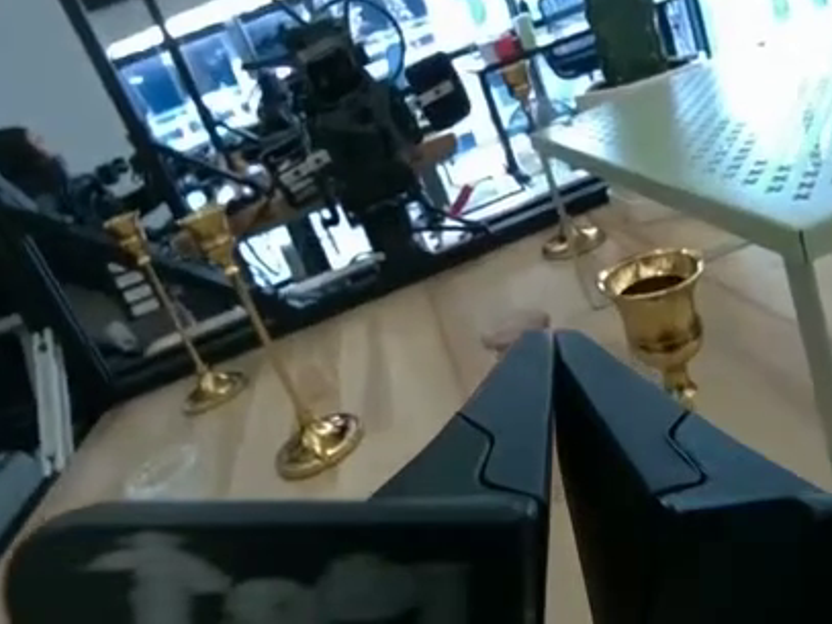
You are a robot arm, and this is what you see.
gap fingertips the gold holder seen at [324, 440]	40.9 cm
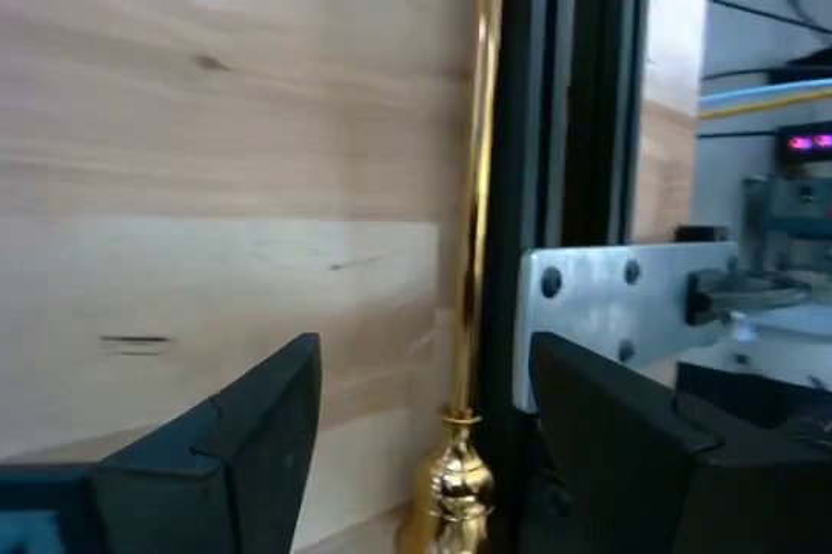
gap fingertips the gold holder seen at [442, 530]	6.3 cm
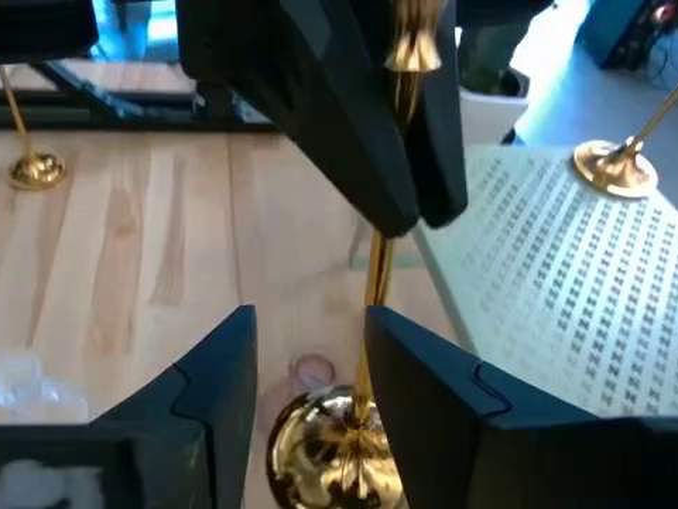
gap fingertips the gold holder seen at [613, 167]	39.8 cm
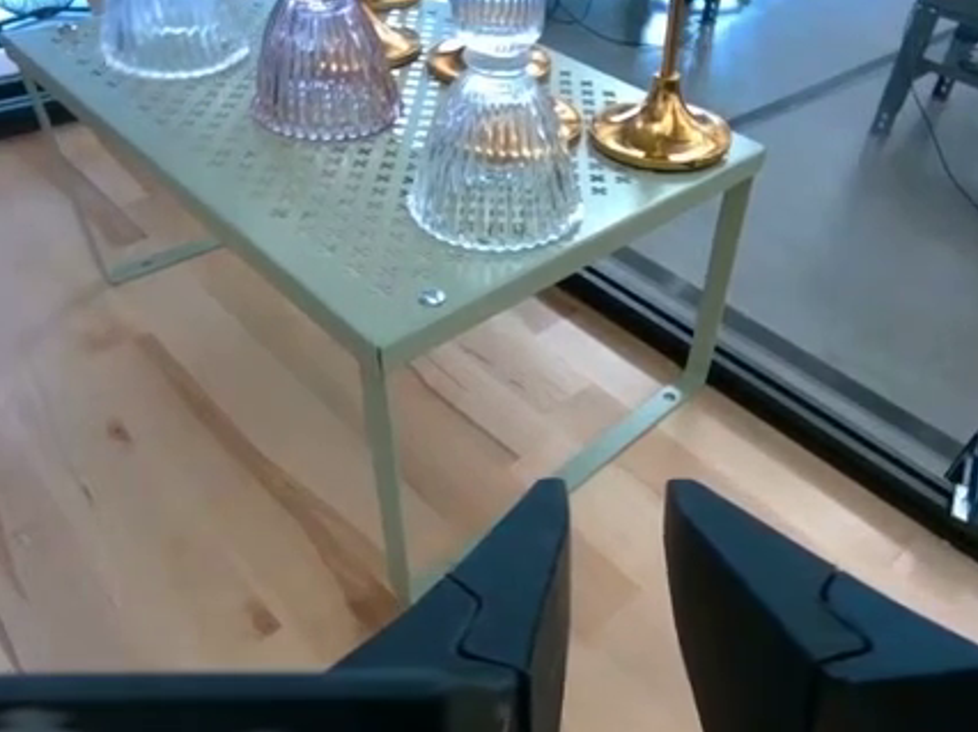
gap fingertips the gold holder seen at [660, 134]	26.3 cm
